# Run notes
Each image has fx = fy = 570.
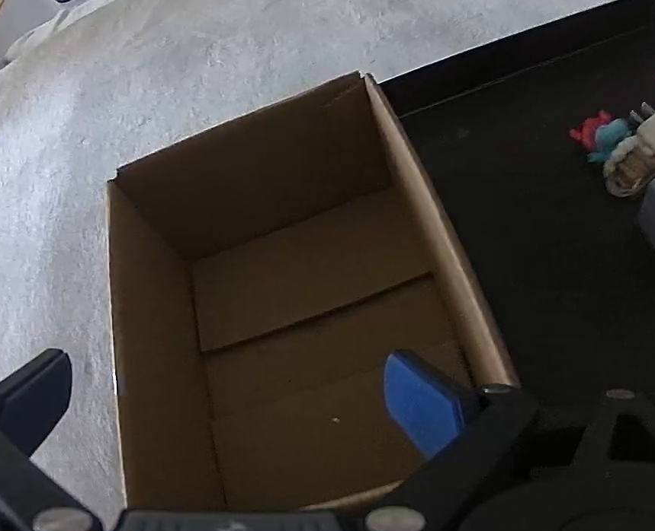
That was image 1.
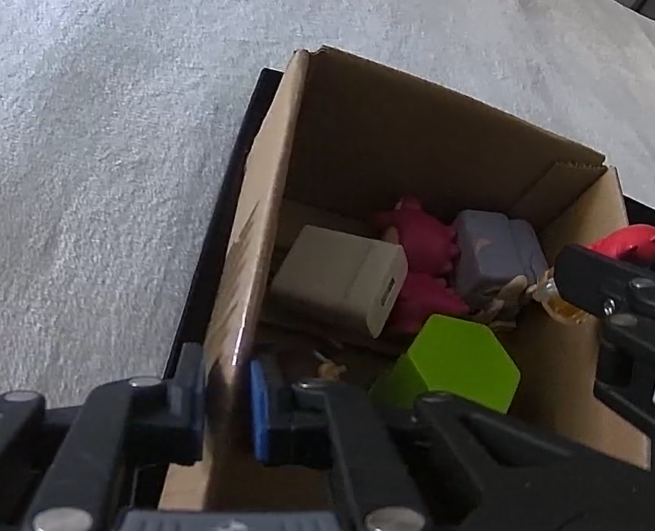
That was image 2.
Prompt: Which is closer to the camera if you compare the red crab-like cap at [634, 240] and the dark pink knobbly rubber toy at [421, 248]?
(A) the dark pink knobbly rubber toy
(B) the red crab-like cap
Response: B

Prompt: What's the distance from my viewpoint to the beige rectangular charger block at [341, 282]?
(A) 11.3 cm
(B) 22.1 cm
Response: B

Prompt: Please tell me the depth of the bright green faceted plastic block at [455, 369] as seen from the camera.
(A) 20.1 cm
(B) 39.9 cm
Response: A

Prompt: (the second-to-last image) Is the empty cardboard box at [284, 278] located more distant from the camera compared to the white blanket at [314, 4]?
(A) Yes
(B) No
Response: B

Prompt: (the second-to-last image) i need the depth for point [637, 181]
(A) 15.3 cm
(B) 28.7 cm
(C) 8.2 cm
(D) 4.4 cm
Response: B

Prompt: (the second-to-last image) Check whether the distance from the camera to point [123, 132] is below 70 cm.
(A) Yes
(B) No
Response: A

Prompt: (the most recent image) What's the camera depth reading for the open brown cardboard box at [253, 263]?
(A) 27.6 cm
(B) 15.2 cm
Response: B

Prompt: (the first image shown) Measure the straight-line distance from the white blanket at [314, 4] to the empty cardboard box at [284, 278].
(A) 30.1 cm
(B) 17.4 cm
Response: A

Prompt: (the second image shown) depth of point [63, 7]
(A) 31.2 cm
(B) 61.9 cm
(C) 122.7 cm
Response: A

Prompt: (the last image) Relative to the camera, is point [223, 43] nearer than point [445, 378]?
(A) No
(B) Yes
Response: A

